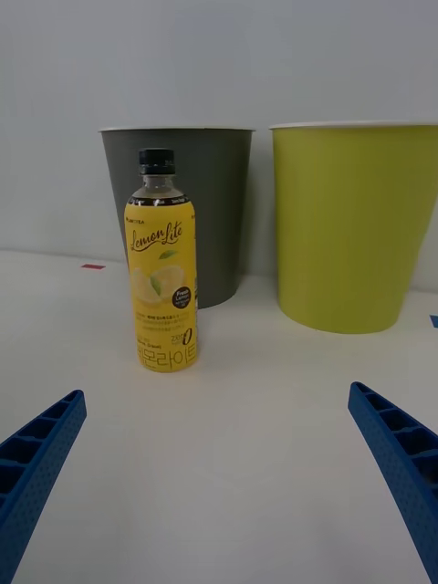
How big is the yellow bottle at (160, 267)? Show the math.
Real size: about 20.4 cm
Edges: (157, 148), (164, 371)
Apparent size = sqrt((164 - 157)^2 + (371 - 148)^2) = 223 px
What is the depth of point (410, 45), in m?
0.437
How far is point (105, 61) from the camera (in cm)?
55.1
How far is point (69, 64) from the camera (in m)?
0.569
